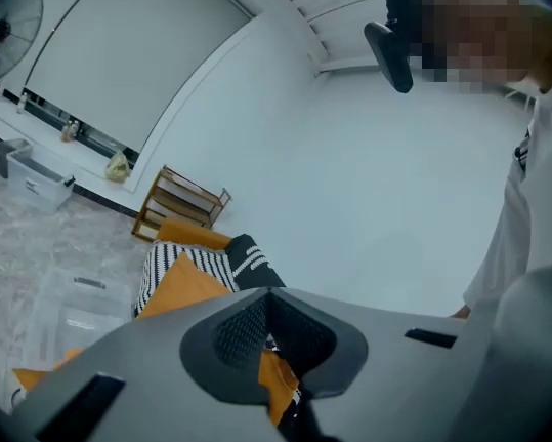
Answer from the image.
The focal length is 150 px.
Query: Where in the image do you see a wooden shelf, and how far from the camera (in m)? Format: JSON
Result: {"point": [181, 201], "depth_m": 1.4}
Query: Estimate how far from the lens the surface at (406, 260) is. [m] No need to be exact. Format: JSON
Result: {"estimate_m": 0.6}
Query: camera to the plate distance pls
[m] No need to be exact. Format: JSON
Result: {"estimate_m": null}
